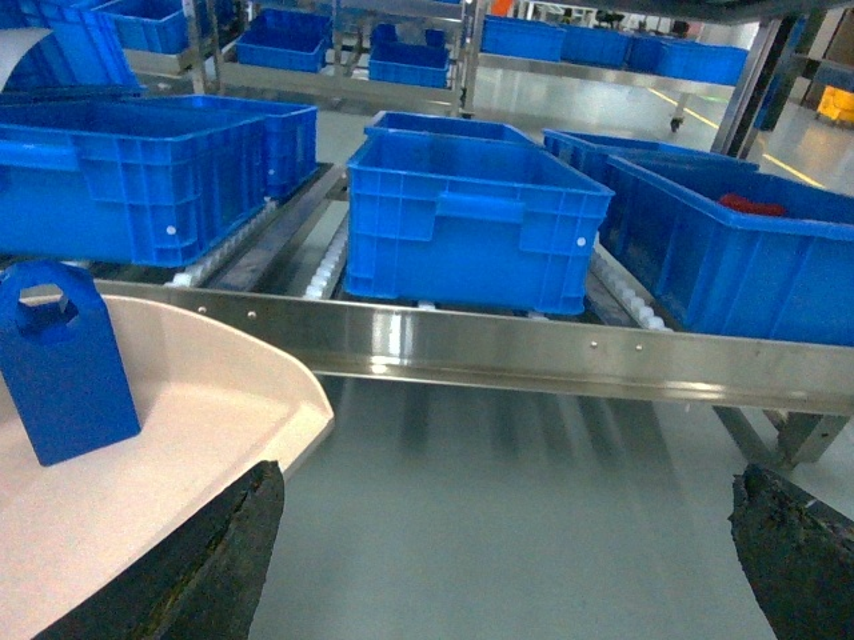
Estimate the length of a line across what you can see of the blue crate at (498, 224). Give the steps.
Physical size ≈ 29.4 cm
Opposite edges: (350, 211), (595, 233)
Apparent size = sqrt((595 - 350)^2 + (233 - 211)^2) = 246 px
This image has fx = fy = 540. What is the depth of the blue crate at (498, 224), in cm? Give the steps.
Depth = focal length * physical size / apparent size = 540 * 29.4 / 246 = 64.5 cm
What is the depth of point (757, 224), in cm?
59.7
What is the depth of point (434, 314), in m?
0.627
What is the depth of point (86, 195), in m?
0.655
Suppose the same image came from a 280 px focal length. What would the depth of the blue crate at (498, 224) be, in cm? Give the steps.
Depth = focal length * physical size / apparent size = 280 * 29.4 / 246 = 33.5 cm
